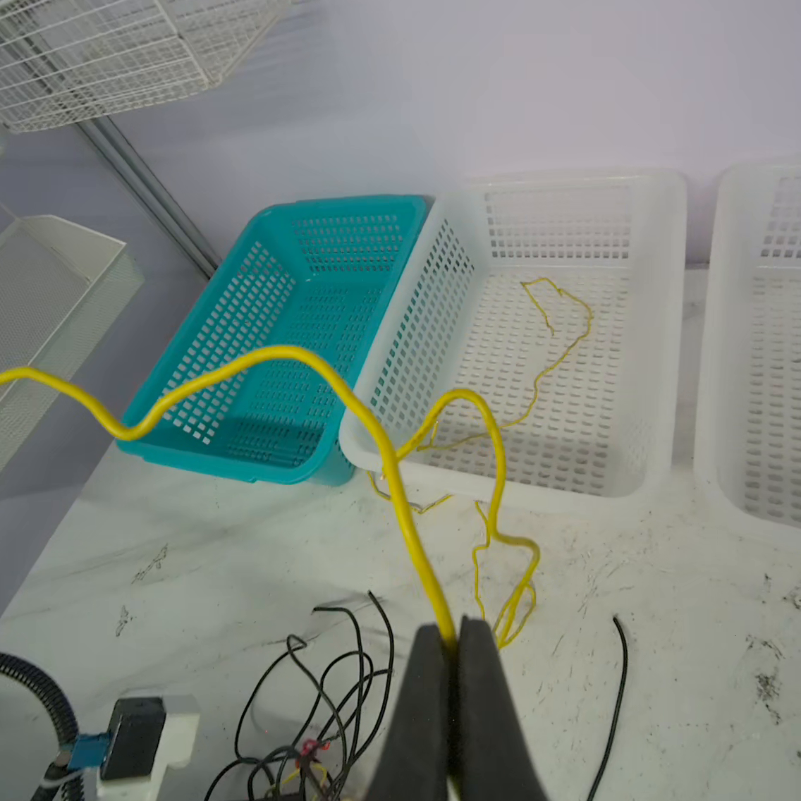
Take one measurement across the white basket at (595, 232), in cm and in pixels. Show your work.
True span ~ 26.2 cm
Edge pixels: (381, 327), (679, 346)
Span in the image = sqrt((679 - 381)**2 + (346 - 327)**2) = 299 px
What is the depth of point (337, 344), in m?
0.61
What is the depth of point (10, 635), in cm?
51.8
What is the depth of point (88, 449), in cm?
65.7
